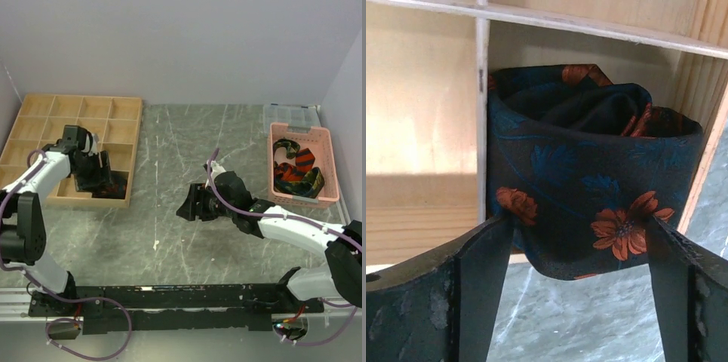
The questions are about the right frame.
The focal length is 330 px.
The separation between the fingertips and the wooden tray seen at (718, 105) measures 87mm.
